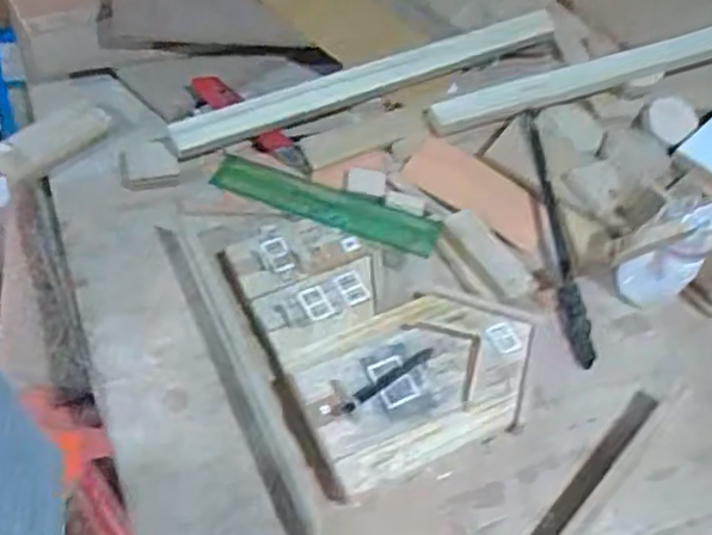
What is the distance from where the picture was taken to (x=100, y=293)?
70.0 cm

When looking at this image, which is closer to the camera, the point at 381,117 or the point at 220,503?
the point at 220,503

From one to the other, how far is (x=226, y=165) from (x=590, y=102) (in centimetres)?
44.9

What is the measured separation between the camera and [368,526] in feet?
1.940

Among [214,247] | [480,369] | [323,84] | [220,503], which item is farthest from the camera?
[323,84]

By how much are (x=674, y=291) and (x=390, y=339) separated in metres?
0.309

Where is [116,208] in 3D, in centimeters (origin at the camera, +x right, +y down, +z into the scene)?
(-25.1, -6.2, 75.6)

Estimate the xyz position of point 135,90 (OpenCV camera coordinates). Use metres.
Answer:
(-0.260, -0.209, 0.850)

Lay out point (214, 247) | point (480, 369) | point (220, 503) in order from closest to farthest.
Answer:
point (220, 503) < point (480, 369) < point (214, 247)

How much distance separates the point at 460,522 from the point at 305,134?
1.473 ft

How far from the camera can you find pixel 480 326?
0.682 metres

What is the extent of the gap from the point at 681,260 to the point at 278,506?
17.05 inches

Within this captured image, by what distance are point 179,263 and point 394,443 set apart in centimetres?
28.6

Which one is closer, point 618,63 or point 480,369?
point 480,369

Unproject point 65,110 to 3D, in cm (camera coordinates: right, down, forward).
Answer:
(-33.0, -17.8, 82.0)

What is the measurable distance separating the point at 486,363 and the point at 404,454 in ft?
0.376

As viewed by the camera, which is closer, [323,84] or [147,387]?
[147,387]

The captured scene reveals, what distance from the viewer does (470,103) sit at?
33.46 inches

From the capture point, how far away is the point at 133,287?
70.7 cm

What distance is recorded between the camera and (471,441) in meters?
0.628

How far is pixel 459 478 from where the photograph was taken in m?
0.617

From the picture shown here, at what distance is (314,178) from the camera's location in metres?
0.789

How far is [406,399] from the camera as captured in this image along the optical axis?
616 millimetres
